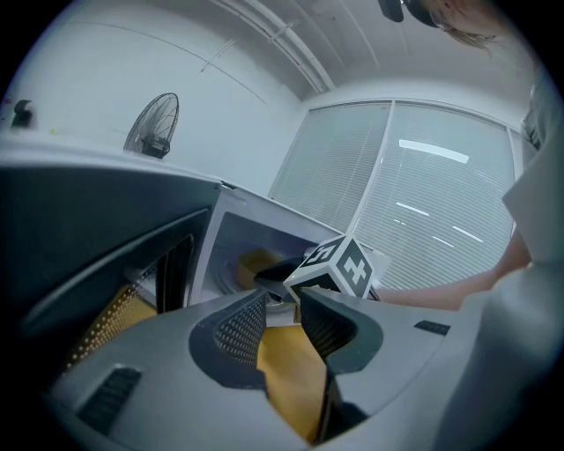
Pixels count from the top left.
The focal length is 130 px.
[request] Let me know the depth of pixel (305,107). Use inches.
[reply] Pixel (305,107) has a depth from the camera of 62.5 in.
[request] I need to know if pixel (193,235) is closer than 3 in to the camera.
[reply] no
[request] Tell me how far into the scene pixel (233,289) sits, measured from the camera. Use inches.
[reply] The camera is separated from pixel (233,289) by 10.0 in.
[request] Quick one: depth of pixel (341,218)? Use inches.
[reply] Pixel (341,218) appears at a camera distance of 39.0 in.
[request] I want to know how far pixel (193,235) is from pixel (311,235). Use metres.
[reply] The 3D distance between pixel (193,235) and pixel (311,235) comes to 0.158 m.
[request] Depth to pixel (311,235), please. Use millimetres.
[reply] Along the camera's viewing axis, pixel (311,235) is 201 mm out.
